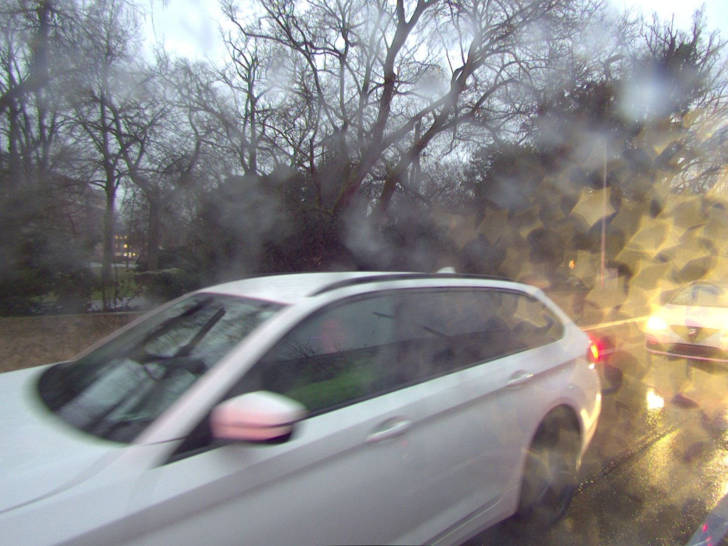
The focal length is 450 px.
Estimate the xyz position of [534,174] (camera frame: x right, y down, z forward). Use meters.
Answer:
(5.98, -3.33, 15.53)

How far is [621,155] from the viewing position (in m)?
19.4

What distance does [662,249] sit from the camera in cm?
2298

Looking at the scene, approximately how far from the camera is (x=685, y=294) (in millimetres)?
7200

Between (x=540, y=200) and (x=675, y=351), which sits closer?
(x=675, y=351)

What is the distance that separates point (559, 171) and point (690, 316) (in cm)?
843

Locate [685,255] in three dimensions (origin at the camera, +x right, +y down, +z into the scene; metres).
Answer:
(16.38, -0.84, 22.40)

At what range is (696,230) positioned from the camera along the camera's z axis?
80.5 ft

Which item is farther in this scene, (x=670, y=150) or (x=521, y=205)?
(x=670, y=150)

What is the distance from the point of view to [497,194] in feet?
50.7

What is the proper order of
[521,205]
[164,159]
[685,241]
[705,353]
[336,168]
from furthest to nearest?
1. [685,241]
2. [164,159]
3. [521,205]
4. [336,168]
5. [705,353]

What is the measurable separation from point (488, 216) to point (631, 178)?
7.51 m

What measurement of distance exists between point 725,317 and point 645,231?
12.7m

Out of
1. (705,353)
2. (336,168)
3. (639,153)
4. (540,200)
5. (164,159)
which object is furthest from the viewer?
(164,159)

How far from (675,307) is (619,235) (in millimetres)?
12608

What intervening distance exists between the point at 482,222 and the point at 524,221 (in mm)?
1745

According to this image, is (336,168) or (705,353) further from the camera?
(336,168)

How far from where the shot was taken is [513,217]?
46.3 ft

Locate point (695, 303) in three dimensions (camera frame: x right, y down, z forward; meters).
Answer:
(5.78, 0.51, 7.64)

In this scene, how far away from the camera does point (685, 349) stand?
709cm

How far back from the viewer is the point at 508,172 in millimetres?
15307

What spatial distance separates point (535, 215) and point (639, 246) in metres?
7.00

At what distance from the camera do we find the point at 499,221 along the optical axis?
45.4 ft
